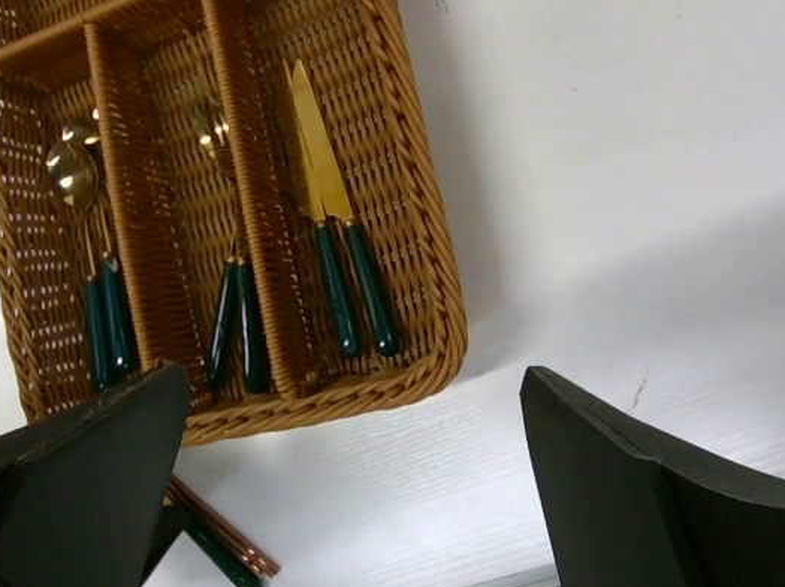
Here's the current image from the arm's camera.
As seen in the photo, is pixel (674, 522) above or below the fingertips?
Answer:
In the photo, pixel (674, 522) is below the fingertips.
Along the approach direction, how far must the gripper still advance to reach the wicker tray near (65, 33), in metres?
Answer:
Something like 0.286m.
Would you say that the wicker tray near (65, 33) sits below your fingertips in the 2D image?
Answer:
No.
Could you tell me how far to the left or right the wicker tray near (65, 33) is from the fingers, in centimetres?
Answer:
19.3cm left to line up with the wicker tray near (65, 33).
